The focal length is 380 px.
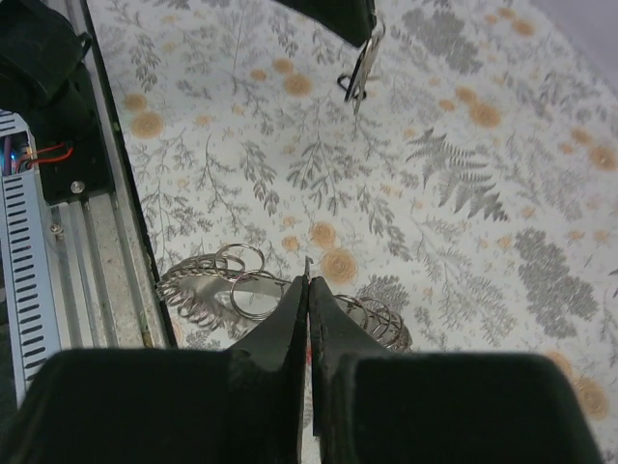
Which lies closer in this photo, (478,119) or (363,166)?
(363,166)

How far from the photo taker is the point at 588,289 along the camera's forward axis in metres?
0.43

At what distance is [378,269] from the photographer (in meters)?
0.42

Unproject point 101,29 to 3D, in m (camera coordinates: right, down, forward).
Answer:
(-0.293, -0.288, 0.519)

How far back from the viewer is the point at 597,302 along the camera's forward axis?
0.43 meters

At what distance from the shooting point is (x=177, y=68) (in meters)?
0.51

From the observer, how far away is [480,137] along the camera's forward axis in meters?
0.51

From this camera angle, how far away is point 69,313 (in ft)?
1.20

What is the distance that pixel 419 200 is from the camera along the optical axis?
0.46m

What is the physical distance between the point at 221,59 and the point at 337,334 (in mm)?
523

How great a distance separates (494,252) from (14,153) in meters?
0.57

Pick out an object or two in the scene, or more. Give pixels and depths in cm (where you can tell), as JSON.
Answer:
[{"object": "metal rail", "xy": [97, 271], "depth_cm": 38.4}, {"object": "small dark key", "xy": [361, 70], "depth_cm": 22.7}, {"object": "keyring", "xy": [208, 287]}]

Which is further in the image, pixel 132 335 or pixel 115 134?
pixel 115 134

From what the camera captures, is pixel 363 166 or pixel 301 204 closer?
pixel 301 204

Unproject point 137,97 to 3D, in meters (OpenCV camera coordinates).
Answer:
(-0.223, -0.178, 0.478)

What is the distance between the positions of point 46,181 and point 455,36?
0.60 m

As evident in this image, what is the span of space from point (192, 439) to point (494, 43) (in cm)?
71.1

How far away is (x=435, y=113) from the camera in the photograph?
0.52m
